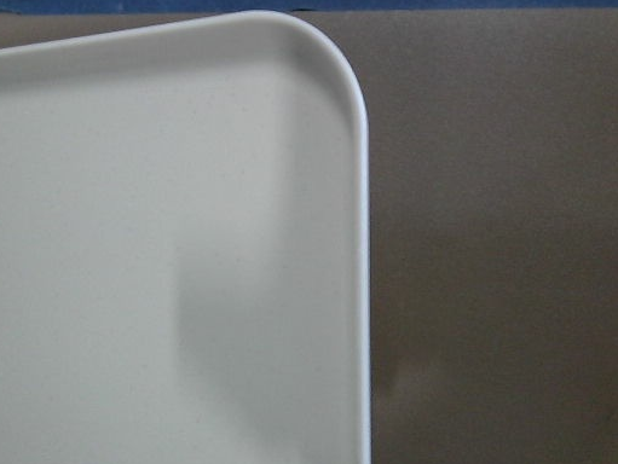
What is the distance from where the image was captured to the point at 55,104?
0.228 metres

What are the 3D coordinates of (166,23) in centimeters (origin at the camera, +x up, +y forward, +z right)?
(8.5, 22.4, -5.8)

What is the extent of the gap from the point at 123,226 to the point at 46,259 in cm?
3.8

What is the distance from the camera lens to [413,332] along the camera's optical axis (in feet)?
0.689

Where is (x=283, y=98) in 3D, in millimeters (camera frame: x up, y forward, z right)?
(50, 205, -9)

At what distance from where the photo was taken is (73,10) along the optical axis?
23.2cm

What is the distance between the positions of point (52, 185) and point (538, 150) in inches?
7.44

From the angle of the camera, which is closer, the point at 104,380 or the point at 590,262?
the point at 590,262

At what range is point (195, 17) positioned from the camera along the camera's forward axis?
0.222 m

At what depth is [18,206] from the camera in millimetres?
231

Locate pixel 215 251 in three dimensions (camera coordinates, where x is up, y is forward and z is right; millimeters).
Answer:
(-7, 208, -35)

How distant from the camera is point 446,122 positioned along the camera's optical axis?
0.206 meters

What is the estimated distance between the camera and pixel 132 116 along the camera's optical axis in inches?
8.61

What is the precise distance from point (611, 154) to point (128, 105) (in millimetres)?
181

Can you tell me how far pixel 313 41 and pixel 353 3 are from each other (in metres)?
0.024

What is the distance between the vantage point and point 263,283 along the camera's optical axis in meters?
0.205

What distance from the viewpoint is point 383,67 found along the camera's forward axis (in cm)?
20.9

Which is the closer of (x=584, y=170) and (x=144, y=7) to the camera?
(x=584, y=170)

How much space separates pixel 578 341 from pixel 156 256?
0.516ft

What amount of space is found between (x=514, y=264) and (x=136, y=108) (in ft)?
0.510
